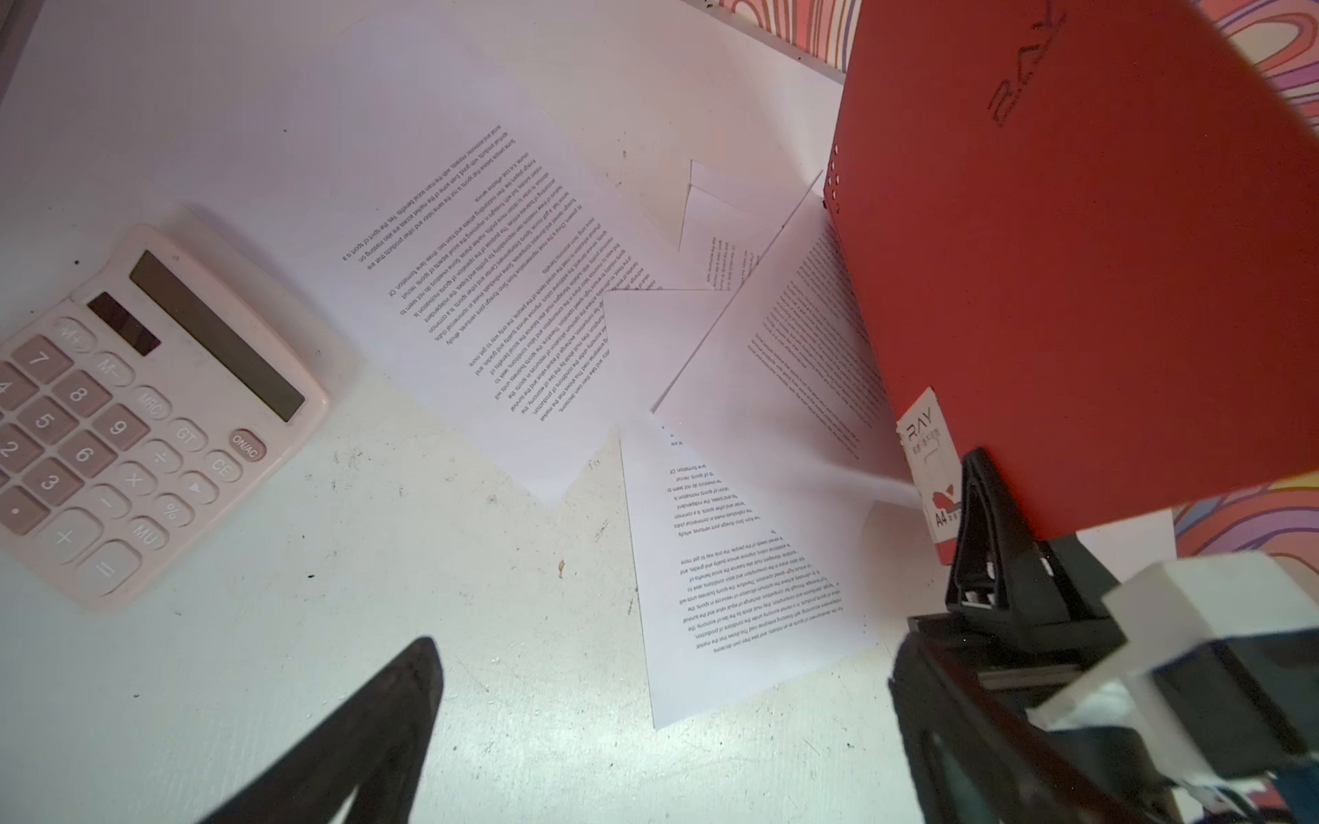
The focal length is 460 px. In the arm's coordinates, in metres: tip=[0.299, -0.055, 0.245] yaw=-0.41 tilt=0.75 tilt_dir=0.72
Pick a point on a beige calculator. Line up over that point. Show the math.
Beige calculator: pixel (142, 414)
Going straight down, the gripper lands at: (526, 556)
Offset right in the image ≈ -0.189 m
Offset up in the image ≈ 0.073 m
Image right, in the arm's axes = (cos(yaw), sin(yaw)) = (cos(-0.41), sin(-0.41)) = (0.917, -0.399)
Image up, in the arm's axes = (-sin(yaw), cos(yaw)) = (0.399, 0.917)
Move = offset right × image right + offset up × image up = -0.189 × (0.917, -0.399) + 0.073 × (0.399, 0.917) = (-0.144, 0.142) m
New position = tip + move = (0.299, -0.055) + (-0.144, 0.142) = (0.155, 0.087) m
Length of the move = √((-0.144)² + 0.142²) = 0.202 m
Lined up before the move (within 0.02 m)? 0.202 ≥ 0.02, so no
